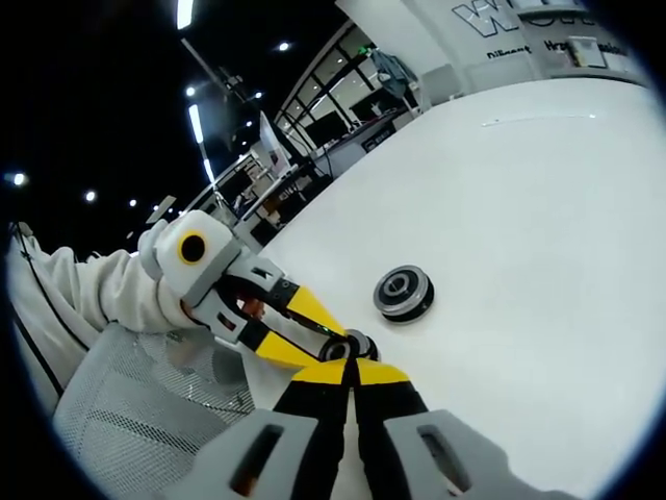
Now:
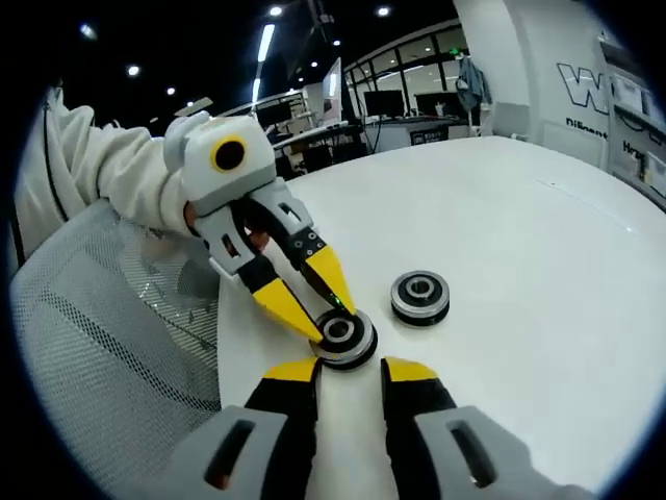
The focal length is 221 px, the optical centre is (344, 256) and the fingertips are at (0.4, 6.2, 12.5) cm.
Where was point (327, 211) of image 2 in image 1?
[306, 255]
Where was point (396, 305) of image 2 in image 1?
[383, 310]
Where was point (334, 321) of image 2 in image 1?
[332, 348]
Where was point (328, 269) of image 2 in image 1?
[308, 306]
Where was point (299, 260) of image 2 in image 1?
[283, 309]
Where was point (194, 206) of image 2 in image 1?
[185, 301]
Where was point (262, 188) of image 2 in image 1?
[233, 262]
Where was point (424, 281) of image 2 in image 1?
[398, 278]
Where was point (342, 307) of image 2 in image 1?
[333, 333]
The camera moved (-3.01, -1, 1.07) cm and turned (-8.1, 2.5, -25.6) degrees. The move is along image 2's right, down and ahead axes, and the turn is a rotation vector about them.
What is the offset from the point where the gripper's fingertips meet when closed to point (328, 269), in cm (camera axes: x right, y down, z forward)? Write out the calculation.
In image 1: (308, 306)
Lens distortion: small
Corrected for the turn = (308, 306) rotated by (8.1, -2.5, 25.6) degrees = (288, 253)
Parallax in x = 288 - 328 = -40 px
Pixels from centre = 288 - 344 = -56 px
Depth = (focal length * move right - pixels from centre * move ahead) / parallax = (221 * (-3.01) - (-56) * 1.07) / (-40) = (-665.21 - (-59.92)) / (-40) = -605.29 / (-40) = 15.1 cm
Right of the camera = (x - centre x) * depth / focal length = (328 - 344) * 15.1 / 221 = -1.1 cm
Down from the camera = (y - centre y) * depth / focal length = (269 - 256) * 15.1 / 221 = 0.9 cm
From the fingertips = (right, down, depth) - fingertips = (-1.1, 0.9, 15.1) - (0.4, 6.2, 12.5) = (-1.5, -5.3, 2.6) cm
Would closing now pinch that exact spot? no
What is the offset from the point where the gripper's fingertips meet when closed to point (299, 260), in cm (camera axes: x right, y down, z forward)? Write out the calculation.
In image 1: (283, 309)
Lens distortion: too large to triangulate
Depth by eye ~ 14.8 cm
Right of the camera = (x - centre x) * depth / focal length = (299 - 344) * 14.8 / 221 = -3.0 cm
Down from the camera = (y - centre y) * depth / focal length = (260 - 256) * 14.8 / 221 = 0.3 cm
From the fingertips = (right, down, depth) - fingertips = (-3.0, 0.3, 14.8) - (0.4, 6.2, 12.5) = (-3.4, -5.9, 2.3) cm
Would closing now pinch that exact spot? no
